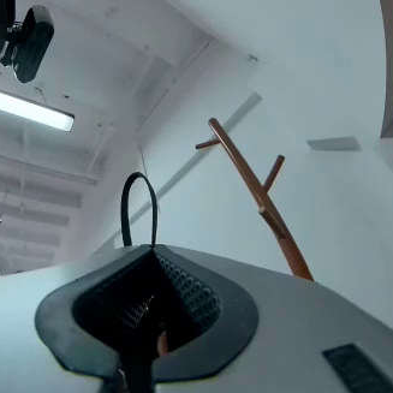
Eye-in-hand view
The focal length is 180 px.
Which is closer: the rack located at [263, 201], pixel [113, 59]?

The rack located at [263, 201].

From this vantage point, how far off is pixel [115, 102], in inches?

70.9 in.

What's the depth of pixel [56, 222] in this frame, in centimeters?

347.7 cm.

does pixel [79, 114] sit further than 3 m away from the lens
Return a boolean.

False

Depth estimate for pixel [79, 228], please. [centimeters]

316.8 cm.

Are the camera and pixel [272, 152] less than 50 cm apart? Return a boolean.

False

